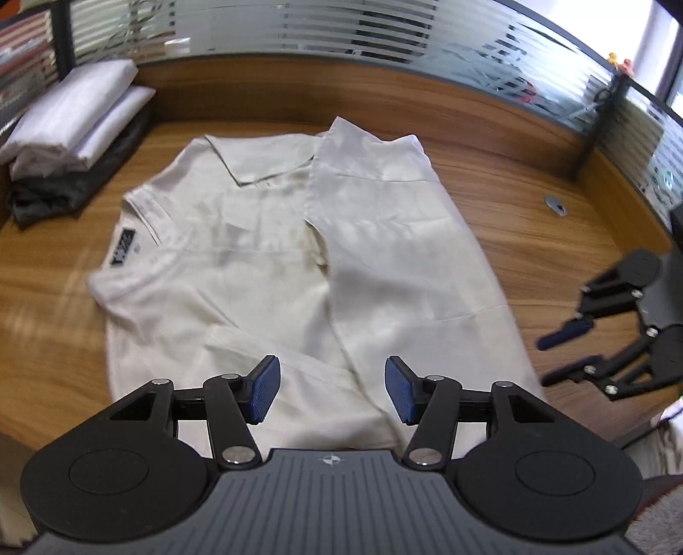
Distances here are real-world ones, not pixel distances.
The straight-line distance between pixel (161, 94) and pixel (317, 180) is 40.1 cm.
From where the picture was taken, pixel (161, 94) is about 48.1 cm away.
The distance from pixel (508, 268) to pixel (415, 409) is 38.5 cm.
